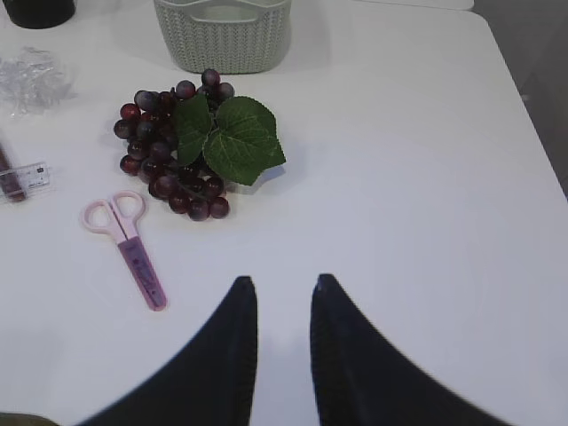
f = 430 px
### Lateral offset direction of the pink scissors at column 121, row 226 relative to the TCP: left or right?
left

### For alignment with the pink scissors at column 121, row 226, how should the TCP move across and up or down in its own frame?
Left 133 mm and down 106 mm

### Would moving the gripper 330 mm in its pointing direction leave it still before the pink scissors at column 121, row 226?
No

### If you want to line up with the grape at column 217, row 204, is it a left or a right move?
left

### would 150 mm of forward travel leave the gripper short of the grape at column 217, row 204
Yes

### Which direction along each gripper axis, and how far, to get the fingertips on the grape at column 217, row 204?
Left 51 mm, down 91 mm and forward 246 mm

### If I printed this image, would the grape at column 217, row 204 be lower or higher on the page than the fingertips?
Higher

